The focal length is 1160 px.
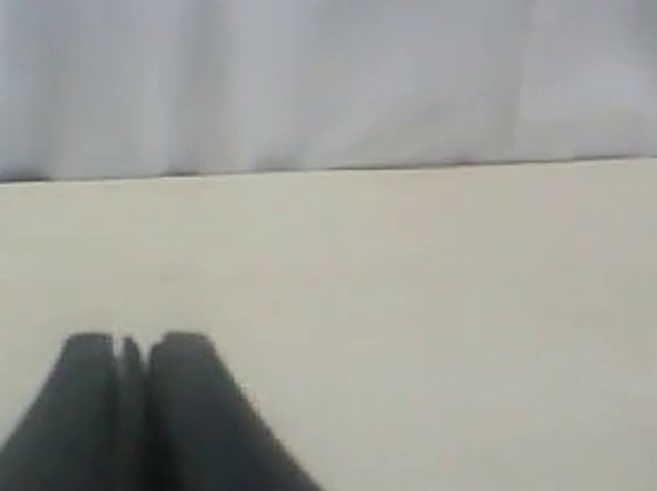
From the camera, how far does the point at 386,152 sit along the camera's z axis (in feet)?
2.296

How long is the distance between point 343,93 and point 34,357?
0.256 metres

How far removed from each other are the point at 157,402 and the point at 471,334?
0.454 m

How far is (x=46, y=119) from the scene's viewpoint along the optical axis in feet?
2.149

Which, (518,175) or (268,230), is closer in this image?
(268,230)

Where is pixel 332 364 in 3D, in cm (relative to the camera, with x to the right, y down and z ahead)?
(0.1, 5.2, 51.9)

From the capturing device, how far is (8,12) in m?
0.619

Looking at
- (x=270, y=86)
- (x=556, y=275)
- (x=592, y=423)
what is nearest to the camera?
(x=592, y=423)

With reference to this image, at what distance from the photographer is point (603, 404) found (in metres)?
0.505

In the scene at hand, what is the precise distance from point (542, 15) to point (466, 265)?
0.535 ft

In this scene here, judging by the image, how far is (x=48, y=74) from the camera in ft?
2.105

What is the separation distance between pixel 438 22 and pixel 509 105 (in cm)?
6.9

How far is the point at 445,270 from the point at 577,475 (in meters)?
0.157

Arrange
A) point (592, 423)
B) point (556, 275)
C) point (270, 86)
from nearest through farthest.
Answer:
point (592, 423)
point (556, 275)
point (270, 86)

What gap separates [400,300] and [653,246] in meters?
0.144

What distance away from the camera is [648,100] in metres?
0.707

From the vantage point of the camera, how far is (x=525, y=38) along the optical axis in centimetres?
67.7

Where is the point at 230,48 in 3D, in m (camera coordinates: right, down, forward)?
(-0.055, -0.111, 0.651)

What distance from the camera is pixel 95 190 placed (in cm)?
66.7

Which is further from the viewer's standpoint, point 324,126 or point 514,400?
point 324,126

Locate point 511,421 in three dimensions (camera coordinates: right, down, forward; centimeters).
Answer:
(7.1, 7.0, 49.0)

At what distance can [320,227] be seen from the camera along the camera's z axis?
634 millimetres

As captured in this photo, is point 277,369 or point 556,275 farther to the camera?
point 556,275
